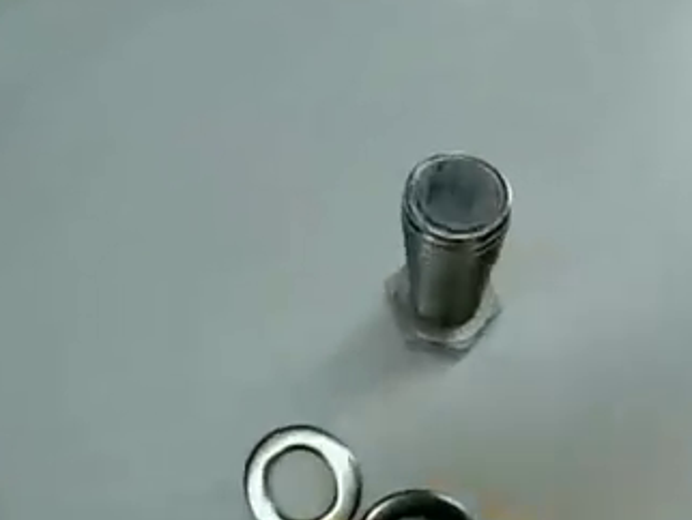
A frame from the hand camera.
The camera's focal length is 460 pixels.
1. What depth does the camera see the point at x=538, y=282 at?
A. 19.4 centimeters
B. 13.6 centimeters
B.
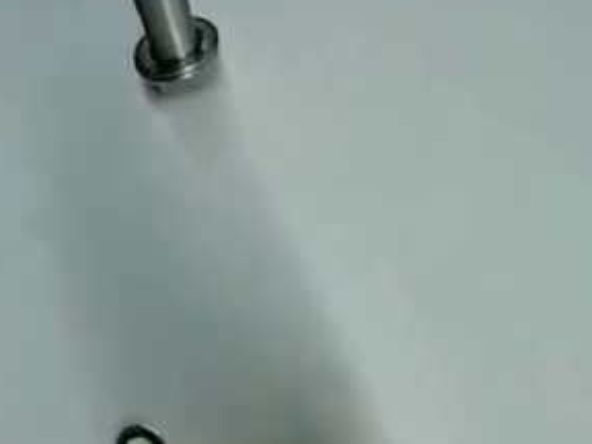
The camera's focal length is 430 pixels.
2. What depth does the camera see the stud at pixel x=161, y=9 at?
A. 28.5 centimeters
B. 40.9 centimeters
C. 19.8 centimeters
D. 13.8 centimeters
D.
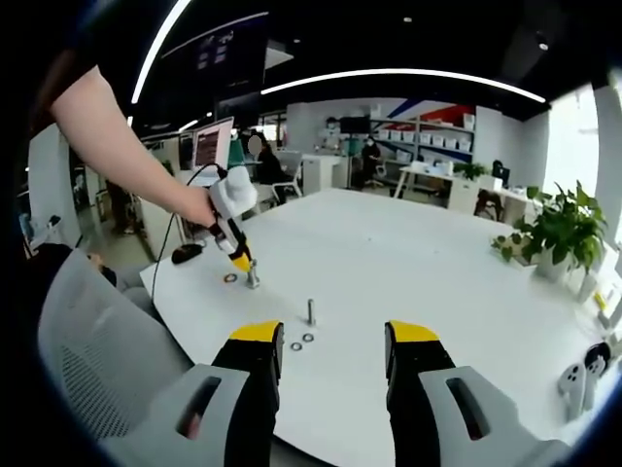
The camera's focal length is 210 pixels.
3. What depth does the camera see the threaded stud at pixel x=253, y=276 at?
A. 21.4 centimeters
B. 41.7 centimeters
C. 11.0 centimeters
B.
